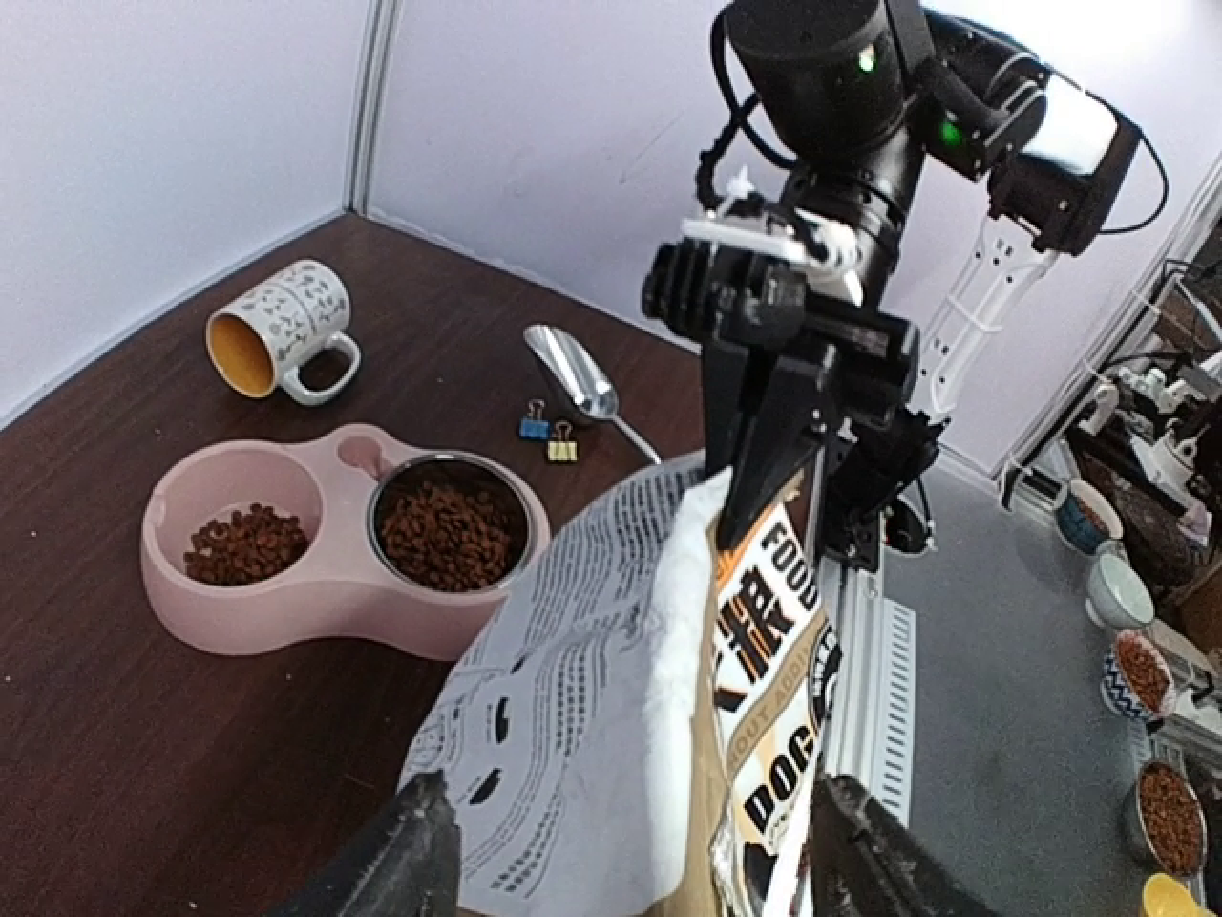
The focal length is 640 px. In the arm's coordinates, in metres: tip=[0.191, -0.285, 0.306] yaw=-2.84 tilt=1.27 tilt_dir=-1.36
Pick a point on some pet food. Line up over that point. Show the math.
Pet food: pixel (256, 545)
Where the gripper would land: (556, 884)
Offset right in the picture ≈ -0.194 m
Offset up in the picture ≈ 0.224 m
Picture right, in the arm's axes = (cos(yaw), sin(yaw)) = (cos(-2.84), sin(-2.84)) = (-0.955, -0.297)
Picture up, in the arm's axes = (-sin(yaw), cos(yaw)) = (0.297, -0.955)
Move = offset right × picture right + offset up × picture up = -0.194 × (-0.955, -0.297) + 0.224 × (0.297, -0.955) = (0.252, -0.156) m
Target = tip + move = (0.191, -0.285) + (0.252, -0.156) = (0.443, -0.441) m
Length of the move = √(0.252² + (-0.156)²) = 0.296 m
Lined up already (within 0.02 m)? 0.296 ≥ 0.02, so no
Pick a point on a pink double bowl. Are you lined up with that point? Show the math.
Pink double bowl: pixel (340, 591)
Where the gripper would land: (556, 884)
Offset right in the picture ≈ -0.119 m
Offset up in the picture ≈ 0.192 m
Picture right, in the arm's axes = (cos(yaw), sin(yaw)) = (cos(-2.84), sin(-2.84)) = (-0.955, -0.297)
Picture up, in the arm's axes = (-sin(yaw), cos(yaw)) = (0.297, -0.955)
Move = offset right × picture right + offset up × picture up = -0.119 × (-0.955, -0.297) + 0.192 × (0.297, -0.955) = (0.171, -0.148) m
Target = tip + move = (0.191, -0.285) + (0.171, -0.148) = (0.362, -0.433) m
Length of the move = √(0.171² + (-0.148)²) = 0.226 m
Lined up (within 0.02 m)? 0.226 ≥ 0.02, so no
